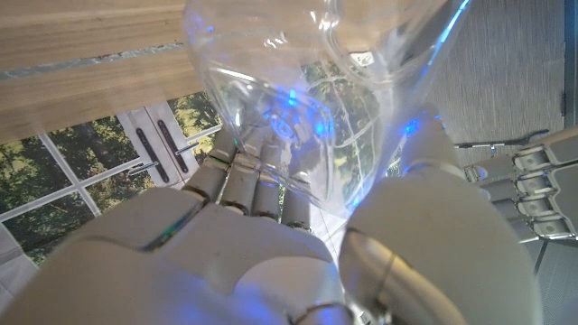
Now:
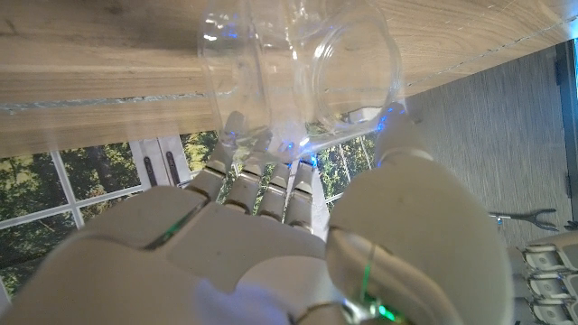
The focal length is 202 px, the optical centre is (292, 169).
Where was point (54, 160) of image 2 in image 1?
[45, 143]
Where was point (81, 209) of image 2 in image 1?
[87, 189]
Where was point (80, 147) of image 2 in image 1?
[67, 126]
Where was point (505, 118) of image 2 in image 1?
[504, 40]
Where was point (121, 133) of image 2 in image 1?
[105, 104]
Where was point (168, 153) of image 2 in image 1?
[159, 121]
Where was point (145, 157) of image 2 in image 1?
[137, 129]
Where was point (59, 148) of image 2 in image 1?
[45, 130]
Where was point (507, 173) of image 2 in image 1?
[503, 100]
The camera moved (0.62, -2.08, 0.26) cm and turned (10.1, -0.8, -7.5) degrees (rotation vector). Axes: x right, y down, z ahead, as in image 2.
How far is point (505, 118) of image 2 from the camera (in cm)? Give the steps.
Same point in image 1: (504, 40)
Lens distortion: small, but non-square pixels can throw off triangulation
Estimated depth ≈ 119.1 cm
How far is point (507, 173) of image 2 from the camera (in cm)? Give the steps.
Same point in image 1: (503, 100)
Lens distortion: small
With the camera's turn undone = (503, 100) rotated by (-10.1, 0.8, 7.5) degrees = (507, 164)
Parallax in y = 164 − 173 = -9 px, too small to triangulate
Estimated depth ≈ 125.6 cm
